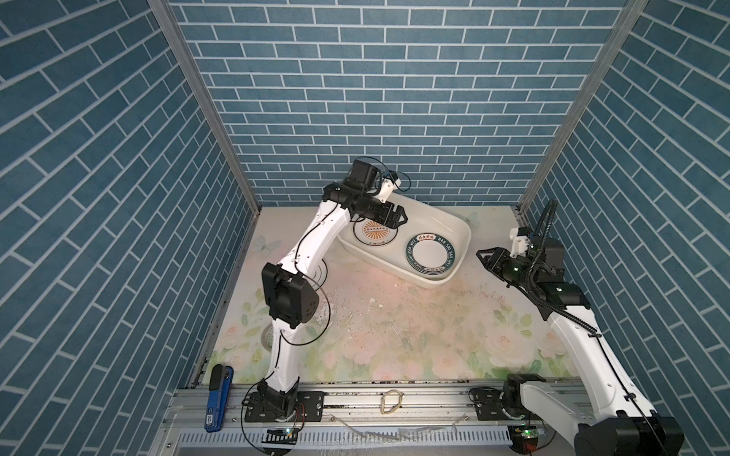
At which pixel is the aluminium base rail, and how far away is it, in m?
(184, 406), 0.763 m
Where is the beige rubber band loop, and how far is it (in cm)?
(383, 396), 78.0 cm
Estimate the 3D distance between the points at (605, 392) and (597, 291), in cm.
54.6
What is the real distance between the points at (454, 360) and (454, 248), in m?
0.41
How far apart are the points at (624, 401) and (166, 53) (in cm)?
122.6
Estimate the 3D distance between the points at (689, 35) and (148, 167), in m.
1.26
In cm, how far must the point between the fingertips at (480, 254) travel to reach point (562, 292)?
26.5
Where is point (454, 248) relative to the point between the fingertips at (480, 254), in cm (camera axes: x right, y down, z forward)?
0.6, 0.0, 28.9
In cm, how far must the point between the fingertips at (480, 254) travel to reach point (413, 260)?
29.0
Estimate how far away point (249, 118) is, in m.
0.96
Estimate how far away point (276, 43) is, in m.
0.79
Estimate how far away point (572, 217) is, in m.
0.97
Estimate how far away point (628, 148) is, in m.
0.74
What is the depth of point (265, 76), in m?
0.85
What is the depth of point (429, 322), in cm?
90.9
